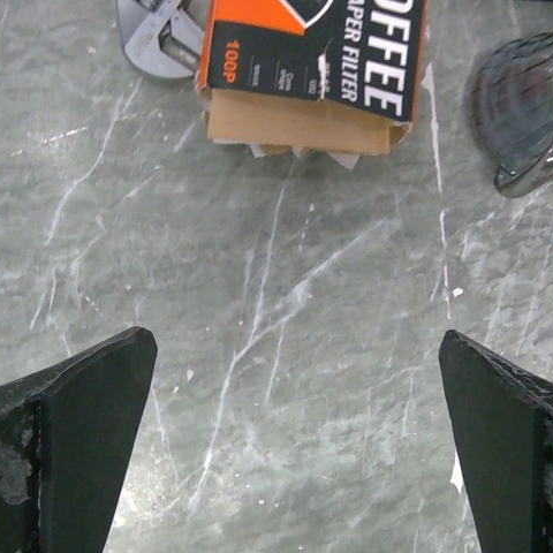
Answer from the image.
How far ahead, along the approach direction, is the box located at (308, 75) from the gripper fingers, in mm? 205 millimetres
